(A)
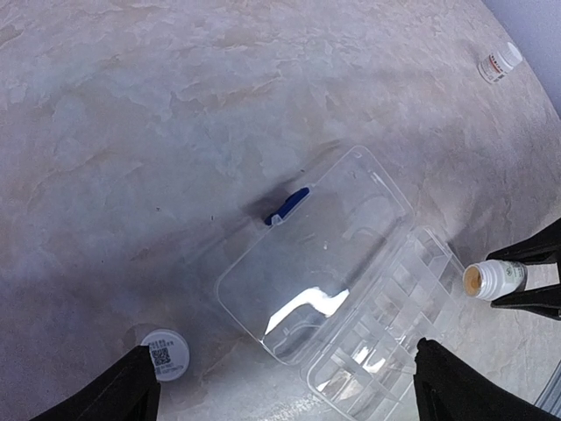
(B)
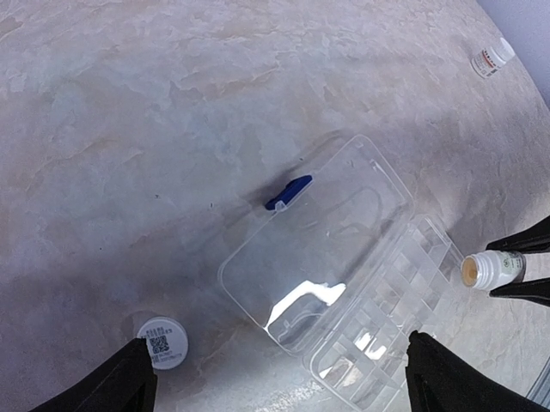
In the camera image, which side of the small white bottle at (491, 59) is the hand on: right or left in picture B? left
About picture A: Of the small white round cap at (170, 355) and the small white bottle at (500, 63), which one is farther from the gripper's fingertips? small white bottle
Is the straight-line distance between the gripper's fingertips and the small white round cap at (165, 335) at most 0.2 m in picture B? yes
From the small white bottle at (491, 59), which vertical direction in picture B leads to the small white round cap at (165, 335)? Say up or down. down
